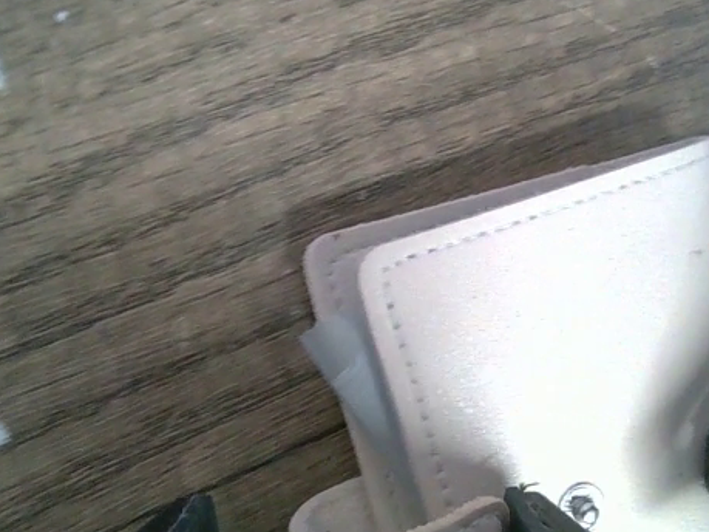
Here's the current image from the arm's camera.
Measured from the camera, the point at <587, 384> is 97 millimetres away.
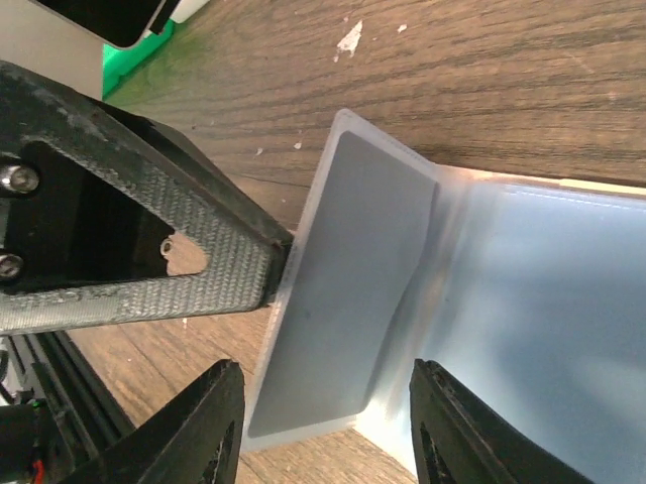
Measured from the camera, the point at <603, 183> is 114 millimetres away.
